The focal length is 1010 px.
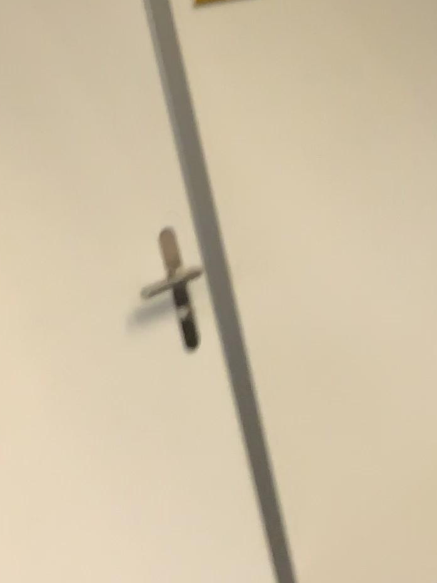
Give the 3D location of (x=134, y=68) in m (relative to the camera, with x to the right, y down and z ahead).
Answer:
(-0.15, -0.39, 1.75)

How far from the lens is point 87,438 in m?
1.70

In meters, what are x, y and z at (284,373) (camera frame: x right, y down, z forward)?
(0.13, 0.17, 2.04)

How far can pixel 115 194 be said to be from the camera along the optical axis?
1733 mm

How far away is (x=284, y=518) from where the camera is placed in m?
2.05

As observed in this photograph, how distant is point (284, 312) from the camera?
204cm

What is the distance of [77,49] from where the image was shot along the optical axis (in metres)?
1.67

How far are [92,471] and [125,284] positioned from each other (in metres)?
0.32

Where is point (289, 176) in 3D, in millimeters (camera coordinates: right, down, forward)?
(143, -232, 2037)

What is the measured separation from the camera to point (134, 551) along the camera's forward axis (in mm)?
1779

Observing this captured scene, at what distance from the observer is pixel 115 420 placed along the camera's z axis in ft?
5.73

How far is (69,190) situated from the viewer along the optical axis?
65.6 inches

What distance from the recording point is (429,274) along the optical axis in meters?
2.41
